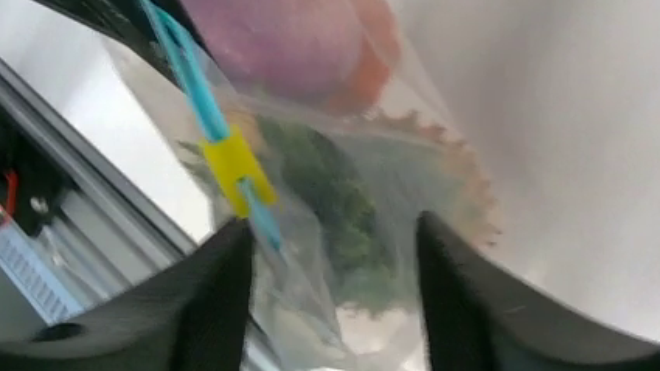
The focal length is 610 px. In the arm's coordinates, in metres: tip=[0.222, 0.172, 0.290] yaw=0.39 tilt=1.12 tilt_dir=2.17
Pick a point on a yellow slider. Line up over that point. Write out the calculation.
Yellow slider: at (235, 168)
Where the gripper would land: (504, 264)
Error right in the picture ≈ -0.022 m
Error up in the picture ≈ 0.017 m
Picture right, in the arm's axes = (cos(yaw), sin(yaw)) = (cos(0.39), sin(0.39)) = (0.925, 0.380)
Picture up, in the arm's axes = (-sin(yaw), cos(yaw)) = (-0.380, 0.925)
Move = error right · picture right + error up · picture up = -0.022 · (0.925, 0.380) + 0.017 · (-0.380, 0.925) = (-0.027, 0.007) m
New position = tip + move = (0.222, 0.172) + (-0.027, 0.007) = (0.195, 0.179) m
Length of the move = √((-0.027)² + 0.007²) = 0.028 m
Lined up to begin with (within 0.02 m)? 0.028 ≥ 0.02, so no
